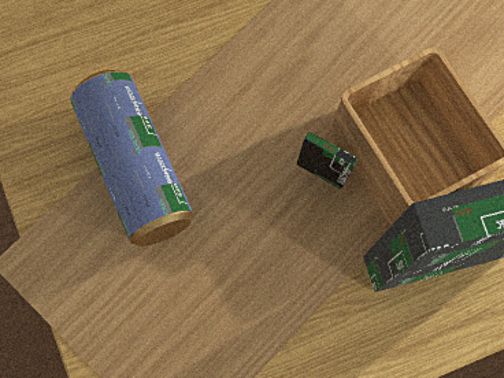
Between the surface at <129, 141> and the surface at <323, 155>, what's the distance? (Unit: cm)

14.7 cm.

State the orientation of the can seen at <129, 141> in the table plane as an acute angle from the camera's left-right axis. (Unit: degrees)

65°.

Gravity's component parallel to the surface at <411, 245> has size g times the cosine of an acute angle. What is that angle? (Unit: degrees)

0°.

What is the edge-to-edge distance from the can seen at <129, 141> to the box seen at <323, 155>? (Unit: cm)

9.6 cm.

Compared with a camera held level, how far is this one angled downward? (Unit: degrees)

72°.

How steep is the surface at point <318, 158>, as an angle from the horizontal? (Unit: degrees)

90°.

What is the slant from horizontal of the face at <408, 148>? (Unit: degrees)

0°.

